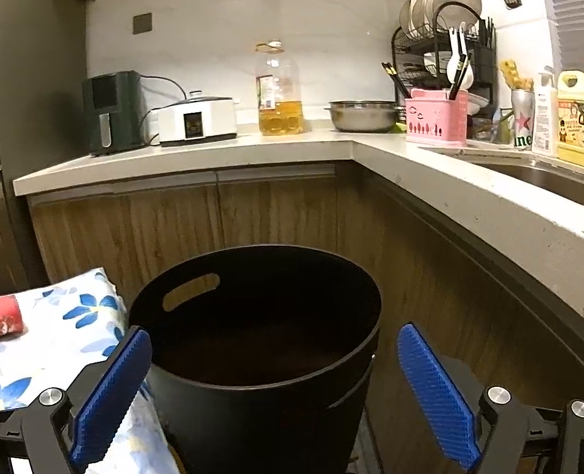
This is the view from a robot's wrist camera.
Give me the depth of the counter at (x=525, y=220). (in millimeters) Just the number.
210
quick q: the surface at (x=162, y=285) under 400mm from the cam? True or false?
True.
Given the black bin at (x=258, y=362) and the surface at (x=115, y=92), return the one closer to the camera.
black bin at (x=258, y=362)
Give me the range from the camera to the surface at (x=458, y=280). (in millimeters) Just the number.
374
Camera distance of the surface at (x=169, y=237) in millimeters? Just the number.
841
What depth does the camera see the surface at (x=407, y=150) at in millimeters? Just the number.
555
